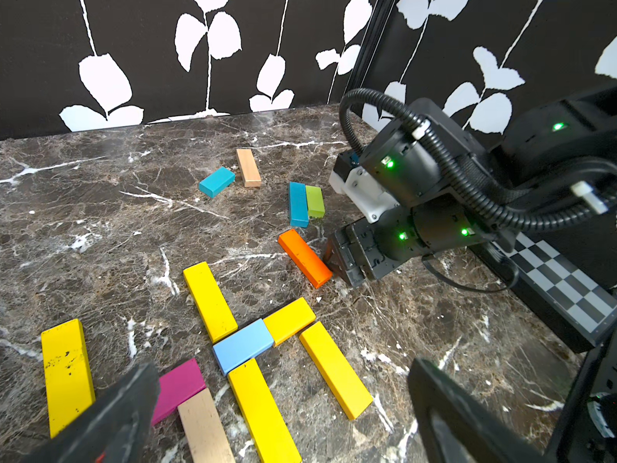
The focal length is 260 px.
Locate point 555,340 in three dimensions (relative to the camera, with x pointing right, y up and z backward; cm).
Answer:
(36.2, -15.1, -43.4)

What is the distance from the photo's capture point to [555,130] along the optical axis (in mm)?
189

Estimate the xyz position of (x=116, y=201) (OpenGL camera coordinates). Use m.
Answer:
(-0.283, 0.041, -0.351)

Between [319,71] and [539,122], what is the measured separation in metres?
0.635

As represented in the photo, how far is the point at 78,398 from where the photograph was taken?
20.3 centimetres

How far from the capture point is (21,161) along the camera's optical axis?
342 mm

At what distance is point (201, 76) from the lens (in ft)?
1.736

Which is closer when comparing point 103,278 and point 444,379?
point 444,379

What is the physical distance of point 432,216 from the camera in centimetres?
24.9

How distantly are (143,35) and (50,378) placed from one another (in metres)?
0.502

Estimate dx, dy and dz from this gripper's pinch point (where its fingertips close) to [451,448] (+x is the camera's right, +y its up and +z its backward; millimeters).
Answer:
(53, -13, 11)

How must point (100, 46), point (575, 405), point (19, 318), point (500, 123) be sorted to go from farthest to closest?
point (500, 123) > point (100, 46) > point (575, 405) > point (19, 318)

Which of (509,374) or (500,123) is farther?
(500,123)

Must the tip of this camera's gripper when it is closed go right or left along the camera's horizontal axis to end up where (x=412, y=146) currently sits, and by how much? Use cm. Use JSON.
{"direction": "right", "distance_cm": 9.2}

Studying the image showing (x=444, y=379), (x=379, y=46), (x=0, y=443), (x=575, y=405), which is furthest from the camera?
(x=379, y=46)

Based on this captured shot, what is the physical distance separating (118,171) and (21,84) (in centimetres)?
20.0

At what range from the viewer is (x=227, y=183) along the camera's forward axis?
43.2 cm

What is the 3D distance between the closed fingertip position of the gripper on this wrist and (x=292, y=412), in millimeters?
209

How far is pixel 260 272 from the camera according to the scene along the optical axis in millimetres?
353

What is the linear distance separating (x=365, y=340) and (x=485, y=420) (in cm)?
28.2

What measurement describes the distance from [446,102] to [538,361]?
1.761 feet

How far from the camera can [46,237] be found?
0.288 meters

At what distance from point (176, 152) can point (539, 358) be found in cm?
64.0

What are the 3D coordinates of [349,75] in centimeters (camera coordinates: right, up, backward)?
(12.3, 44.9, -80.2)

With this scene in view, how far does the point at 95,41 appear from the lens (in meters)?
0.387

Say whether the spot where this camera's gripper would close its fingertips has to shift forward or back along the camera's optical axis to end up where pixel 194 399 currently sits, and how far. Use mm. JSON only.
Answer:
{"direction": "forward", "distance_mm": 136}

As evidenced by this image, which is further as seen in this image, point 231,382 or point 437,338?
point 437,338
